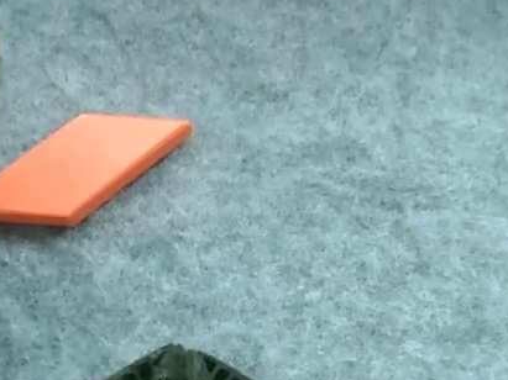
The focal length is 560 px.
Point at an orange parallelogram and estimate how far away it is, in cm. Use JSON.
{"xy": [72, 168], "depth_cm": 16.8}
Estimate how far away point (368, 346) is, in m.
0.165
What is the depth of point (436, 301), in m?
0.170
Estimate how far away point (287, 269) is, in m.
0.171
